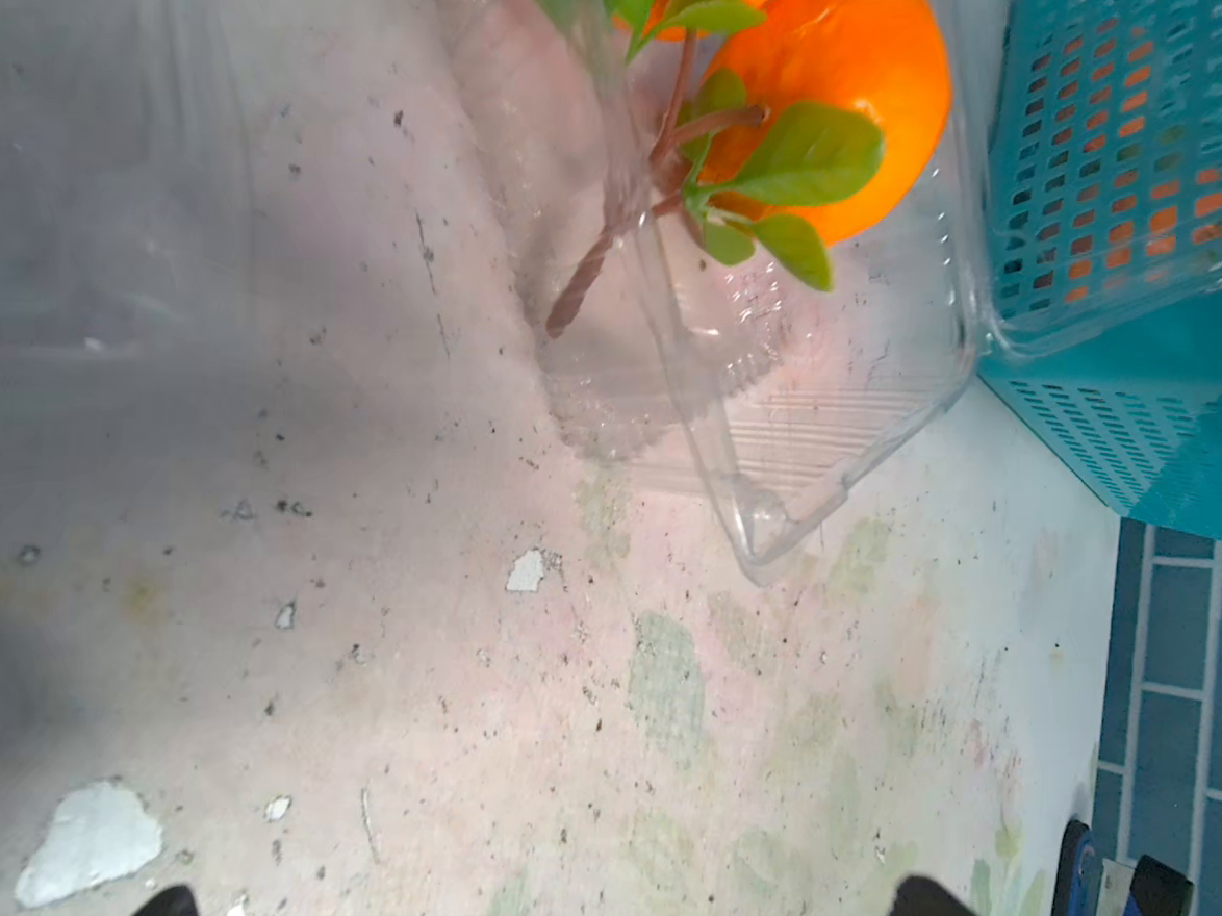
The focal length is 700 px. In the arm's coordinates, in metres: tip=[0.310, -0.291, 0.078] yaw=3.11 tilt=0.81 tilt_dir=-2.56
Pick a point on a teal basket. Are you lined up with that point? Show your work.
Teal basket: at (1175, 140)
Going straight down, the gripper lands at: (343, 742)
Gap right in the image ≈ 0.294 m
Gap up in the image ≈ 0.167 m
Image right, in the arm's axes = (cos(yaw), sin(yaw)) = (cos(3.11), sin(3.11)) = (-1.000, 0.032)
Image up, in the arm's axes = (-sin(yaw), cos(yaw)) = (-0.032, -1.000)
Move = gap right × image right + gap up × image up = 0.294 × (-1.000, 0.032) + 0.167 × (-0.032, -1.000) = (-0.299, -0.158) m
New position = tip + move = (0.310, -0.291) + (-0.299, -0.158) = (0.011, -0.449) m
Distance to move = √((-0.299)² + (-0.158)²) = 0.338 m
Lined up (within 0.02 m)? 0.338 ≥ 0.02, so no
